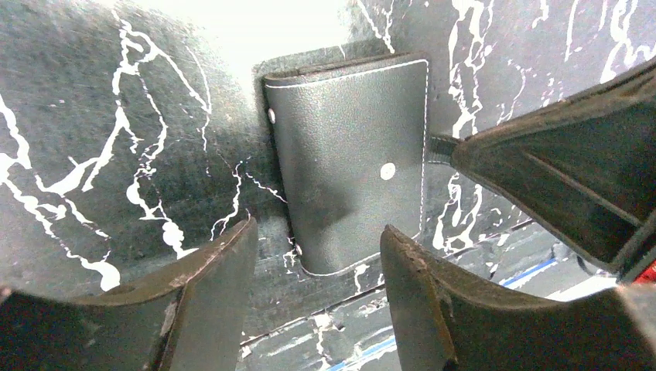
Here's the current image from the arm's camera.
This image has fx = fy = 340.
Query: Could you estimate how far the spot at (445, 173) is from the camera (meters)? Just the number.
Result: 0.213
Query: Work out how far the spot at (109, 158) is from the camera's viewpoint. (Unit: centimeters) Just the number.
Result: 13.1
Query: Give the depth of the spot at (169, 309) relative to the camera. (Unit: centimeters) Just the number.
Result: 6.9
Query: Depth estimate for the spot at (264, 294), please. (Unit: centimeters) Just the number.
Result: 19.6
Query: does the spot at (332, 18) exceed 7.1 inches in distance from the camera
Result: No
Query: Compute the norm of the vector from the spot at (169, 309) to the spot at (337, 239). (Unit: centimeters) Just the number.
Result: 10.9
